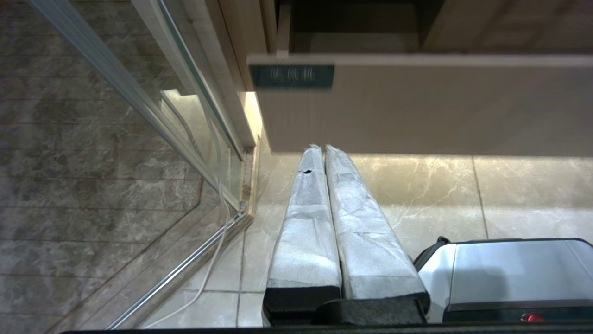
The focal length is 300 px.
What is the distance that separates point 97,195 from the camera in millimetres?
649

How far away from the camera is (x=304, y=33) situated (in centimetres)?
52.3

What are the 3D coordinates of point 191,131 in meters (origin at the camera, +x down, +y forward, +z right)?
(-0.048, 0.367, -0.128)

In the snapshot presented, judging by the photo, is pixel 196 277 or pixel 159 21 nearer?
pixel 159 21

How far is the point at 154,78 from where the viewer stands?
27.3cm

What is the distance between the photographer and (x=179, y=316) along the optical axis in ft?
1.888

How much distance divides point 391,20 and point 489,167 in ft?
1.323

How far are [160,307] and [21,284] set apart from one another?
0.937 ft

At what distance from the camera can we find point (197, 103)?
38.3 centimetres

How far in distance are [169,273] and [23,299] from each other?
0.942 ft

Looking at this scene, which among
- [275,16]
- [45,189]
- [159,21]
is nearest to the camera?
[159,21]

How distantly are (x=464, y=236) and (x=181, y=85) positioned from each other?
0.599 metres

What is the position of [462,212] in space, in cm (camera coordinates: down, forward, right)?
(8.8, 63.1, 35.5)

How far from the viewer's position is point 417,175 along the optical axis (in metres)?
0.669

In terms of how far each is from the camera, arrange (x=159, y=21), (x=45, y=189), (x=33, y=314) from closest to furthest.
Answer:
(x=159, y=21) → (x=33, y=314) → (x=45, y=189)

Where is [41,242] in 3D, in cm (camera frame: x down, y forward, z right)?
(14.9, 61.5, -53.0)

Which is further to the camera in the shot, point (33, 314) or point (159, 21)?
point (33, 314)

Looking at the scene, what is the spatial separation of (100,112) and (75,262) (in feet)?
1.168

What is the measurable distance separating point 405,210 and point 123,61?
580mm

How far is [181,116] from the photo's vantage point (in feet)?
1.106

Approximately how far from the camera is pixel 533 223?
61.7 centimetres

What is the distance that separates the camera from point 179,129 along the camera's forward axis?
0.327 metres

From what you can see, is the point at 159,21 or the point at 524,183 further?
the point at 524,183
